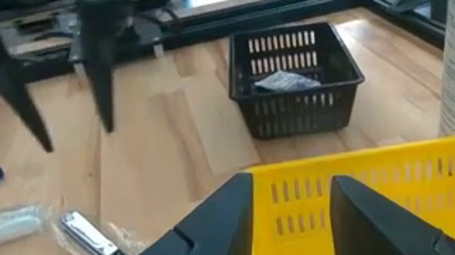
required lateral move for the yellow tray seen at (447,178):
right
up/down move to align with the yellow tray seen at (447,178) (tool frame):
down: 9 centimetres
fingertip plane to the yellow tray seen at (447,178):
16 centimetres
